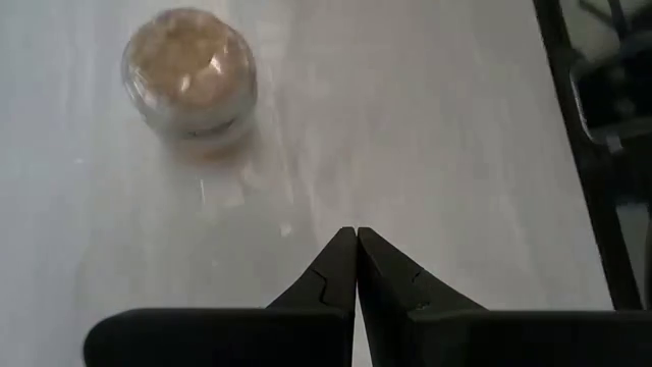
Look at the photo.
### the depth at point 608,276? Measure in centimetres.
approximately 18.5 centimetres

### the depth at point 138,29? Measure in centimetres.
approximately 14.2 centimetres

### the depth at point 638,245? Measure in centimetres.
approximately 19.2 centimetres

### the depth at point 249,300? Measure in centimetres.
approximately 13.9 centimetres

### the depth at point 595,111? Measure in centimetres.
approximately 19.4 centimetres

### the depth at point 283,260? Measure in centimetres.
approximately 14.4 centimetres

